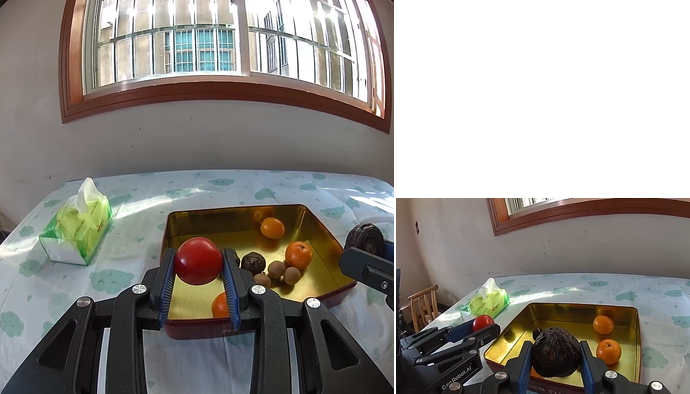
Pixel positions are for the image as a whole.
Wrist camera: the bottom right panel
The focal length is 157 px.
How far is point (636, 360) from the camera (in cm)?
22.0
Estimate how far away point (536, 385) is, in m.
0.194
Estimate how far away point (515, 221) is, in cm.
72.8
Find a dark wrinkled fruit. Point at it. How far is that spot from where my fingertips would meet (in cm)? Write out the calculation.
Where the fingertips would meet: pixel (556, 348), depth ≈ 12.9 cm
Dark wrinkled fruit: pixel (556, 353), depth ≈ 10.2 cm
Forward = object depth − fingertip depth = 10.2 − 12.9 = -2.7 cm
Right of the fingertips ≈ 0.0 cm
Down from the fingertips ≈ -0.4 cm
Distance = √(forward² + right² + down²) = √((-2.7)² + 0.0² + (-0.4)²) = 2.7 cm
